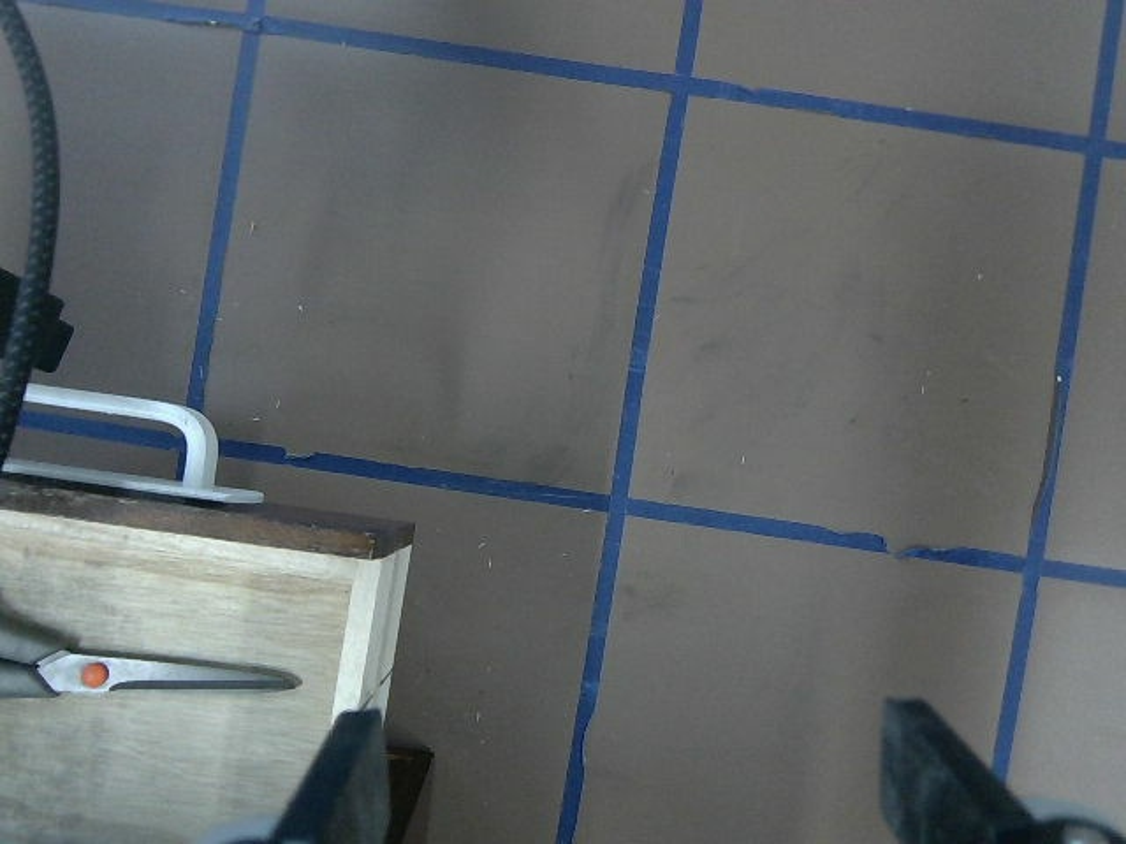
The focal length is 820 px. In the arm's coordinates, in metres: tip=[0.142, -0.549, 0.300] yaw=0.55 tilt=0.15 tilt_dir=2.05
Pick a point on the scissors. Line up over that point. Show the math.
Scissors: pixel (41, 667)
Spot straight below the gripper: (588, 551)
Gap right in the picture ≈ -0.227 m
Gap up in the picture ≈ -0.028 m
Picture right, in the arm's axes = (cos(yaw), sin(yaw)) = (cos(0.55), sin(0.55)) = (0.853, 0.523)
Picture up, in the arm's axes = (-sin(yaw), cos(yaw)) = (-0.523, 0.853)
Move = gap right × picture right + gap up × picture up = -0.227 × (0.853, 0.523) + (-0.028) × (-0.523, 0.853) = (-0.179, -0.143) m
New position = tip + move = (0.142, -0.549) + (-0.179, -0.143) = (-0.037, -0.692) m
Distance to move = √((-0.179)² + (-0.143)²) = 0.229 m
Lined up already (within 0.02 m)? 0.229 ≥ 0.02, so no
